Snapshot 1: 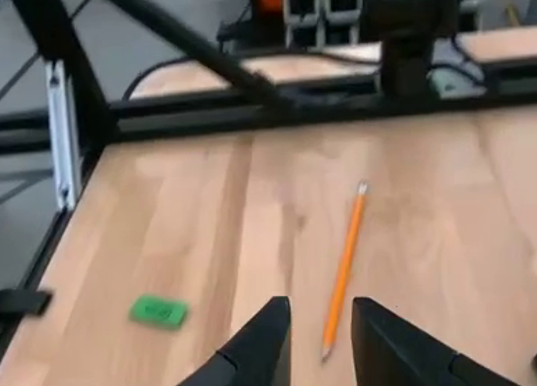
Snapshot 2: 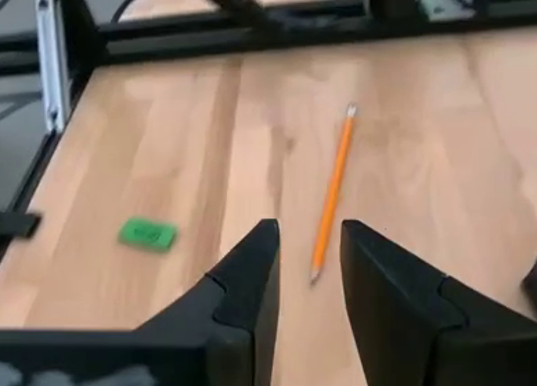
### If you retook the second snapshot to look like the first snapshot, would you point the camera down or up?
up

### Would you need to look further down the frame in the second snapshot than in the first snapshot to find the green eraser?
no

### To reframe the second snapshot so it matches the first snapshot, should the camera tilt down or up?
up

